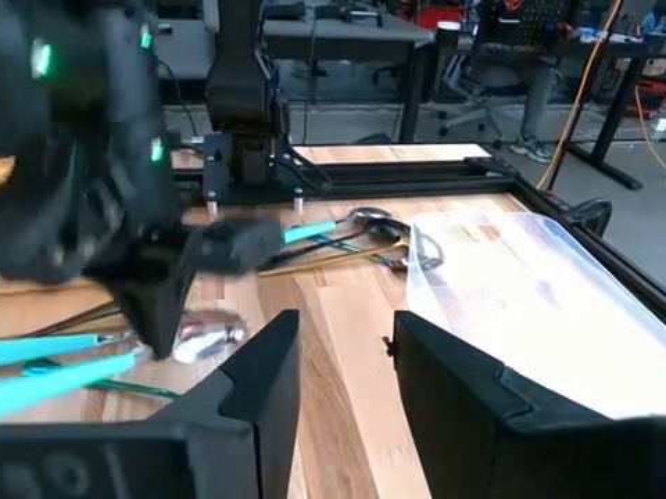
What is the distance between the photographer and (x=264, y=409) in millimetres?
61

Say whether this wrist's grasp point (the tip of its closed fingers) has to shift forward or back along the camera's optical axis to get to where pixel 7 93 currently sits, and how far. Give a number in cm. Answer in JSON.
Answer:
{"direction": "forward", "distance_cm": 4.6}

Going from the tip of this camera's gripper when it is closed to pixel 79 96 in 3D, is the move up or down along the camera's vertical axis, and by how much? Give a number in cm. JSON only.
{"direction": "up", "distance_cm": 8.5}

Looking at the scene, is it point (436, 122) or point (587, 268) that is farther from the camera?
point (436, 122)

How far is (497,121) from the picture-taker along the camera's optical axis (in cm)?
314.4

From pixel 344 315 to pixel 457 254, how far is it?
16.9 cm

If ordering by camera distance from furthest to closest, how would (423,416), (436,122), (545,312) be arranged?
(436,122) > (545,312) > (423,416)

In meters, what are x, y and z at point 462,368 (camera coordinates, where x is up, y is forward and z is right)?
(-0.020, 0.075, 0.021)

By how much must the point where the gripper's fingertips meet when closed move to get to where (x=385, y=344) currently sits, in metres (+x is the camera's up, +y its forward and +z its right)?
(-0.062, 0.275, 0.038)

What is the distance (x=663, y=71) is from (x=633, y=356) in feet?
13.977

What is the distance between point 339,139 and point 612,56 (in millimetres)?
1524

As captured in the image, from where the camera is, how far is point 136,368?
0.338 m

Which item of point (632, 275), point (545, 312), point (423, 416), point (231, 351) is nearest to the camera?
point (423, 416)

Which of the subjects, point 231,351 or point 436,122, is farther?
point 436,122

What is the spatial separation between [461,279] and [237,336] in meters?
0.235

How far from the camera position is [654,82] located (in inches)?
142.15

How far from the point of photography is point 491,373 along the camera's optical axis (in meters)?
0.073

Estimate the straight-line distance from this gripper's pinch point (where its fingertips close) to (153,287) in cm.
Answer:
17.2

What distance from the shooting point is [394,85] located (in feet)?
11.220

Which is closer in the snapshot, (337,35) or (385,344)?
(385,344)

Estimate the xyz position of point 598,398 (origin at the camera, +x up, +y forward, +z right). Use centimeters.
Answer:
(-11.5, 35.6, 20.5)

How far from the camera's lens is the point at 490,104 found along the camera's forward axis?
10.283 ft

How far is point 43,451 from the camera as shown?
34 millimetres

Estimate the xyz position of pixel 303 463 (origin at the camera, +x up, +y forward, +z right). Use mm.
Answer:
(-139, 290, -20)

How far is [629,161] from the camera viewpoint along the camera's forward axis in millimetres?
3128

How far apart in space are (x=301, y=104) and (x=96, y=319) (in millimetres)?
3119

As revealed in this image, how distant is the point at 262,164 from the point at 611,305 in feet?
1.330
